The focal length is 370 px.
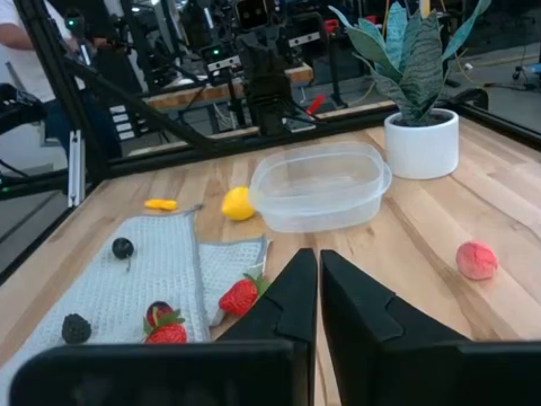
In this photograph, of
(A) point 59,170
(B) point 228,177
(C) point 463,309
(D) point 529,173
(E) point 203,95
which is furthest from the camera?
(E) point 203,95

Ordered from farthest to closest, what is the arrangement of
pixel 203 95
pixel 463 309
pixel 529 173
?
pixel 203 95
pixel 529 173
pixel 463 309

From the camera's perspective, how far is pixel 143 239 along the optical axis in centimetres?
47.8

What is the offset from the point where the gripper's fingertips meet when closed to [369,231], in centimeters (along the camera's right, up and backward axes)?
(9.2, -1.3, -29.1)

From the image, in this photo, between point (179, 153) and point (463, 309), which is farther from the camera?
point (179, 153)

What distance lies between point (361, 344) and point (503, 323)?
248 mm

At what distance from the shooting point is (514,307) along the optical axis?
266 mm

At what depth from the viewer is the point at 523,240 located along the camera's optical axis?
33.1 centimetres

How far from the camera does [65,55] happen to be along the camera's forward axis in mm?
666

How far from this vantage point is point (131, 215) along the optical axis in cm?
57.1

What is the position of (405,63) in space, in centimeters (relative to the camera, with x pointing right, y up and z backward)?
(16.2, 16.7, -42.9)

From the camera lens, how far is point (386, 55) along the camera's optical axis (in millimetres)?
436

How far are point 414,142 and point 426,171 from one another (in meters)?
0.045

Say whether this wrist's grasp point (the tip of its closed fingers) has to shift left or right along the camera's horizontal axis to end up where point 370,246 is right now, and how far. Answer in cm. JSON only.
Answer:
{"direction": "right", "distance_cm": 8.7}

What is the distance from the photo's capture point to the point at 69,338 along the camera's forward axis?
0.323 meters

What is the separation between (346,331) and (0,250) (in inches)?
126.44

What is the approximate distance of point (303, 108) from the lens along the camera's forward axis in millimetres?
765

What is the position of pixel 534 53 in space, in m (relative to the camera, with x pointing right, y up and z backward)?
(3.046, 1.720, -4.007)

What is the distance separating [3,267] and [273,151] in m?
0.453

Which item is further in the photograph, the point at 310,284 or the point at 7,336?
the point at 7,336

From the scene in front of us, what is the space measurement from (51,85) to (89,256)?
38.0 cm

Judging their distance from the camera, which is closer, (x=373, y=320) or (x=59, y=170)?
(x=373, y=320)

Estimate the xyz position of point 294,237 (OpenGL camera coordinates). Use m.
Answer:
(0.028, -0.039, -0.418)

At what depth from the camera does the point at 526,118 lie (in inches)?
110.57

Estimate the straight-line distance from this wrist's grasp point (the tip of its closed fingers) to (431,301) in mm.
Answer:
223

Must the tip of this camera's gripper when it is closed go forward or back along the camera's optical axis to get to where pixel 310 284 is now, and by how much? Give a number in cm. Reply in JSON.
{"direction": "back", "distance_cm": 2.9}

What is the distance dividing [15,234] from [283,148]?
2.934m
